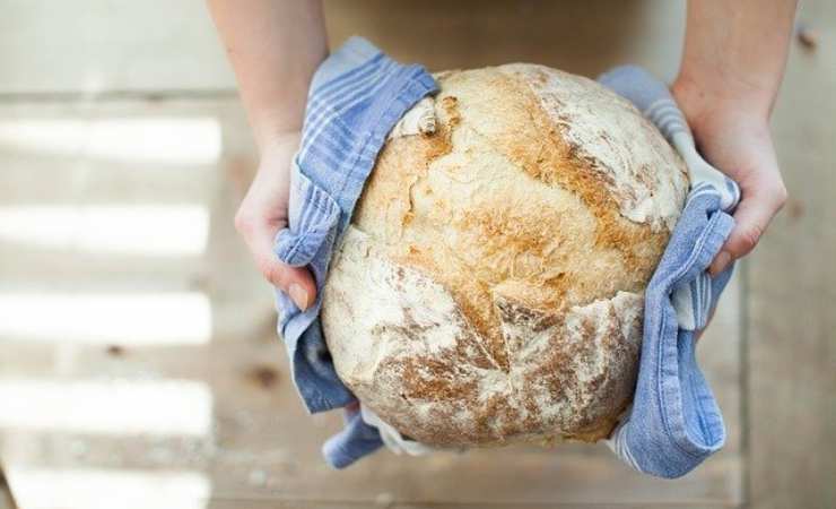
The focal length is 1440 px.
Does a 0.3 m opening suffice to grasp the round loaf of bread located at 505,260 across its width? yes
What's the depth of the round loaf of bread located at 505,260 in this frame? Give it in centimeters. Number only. 85.3
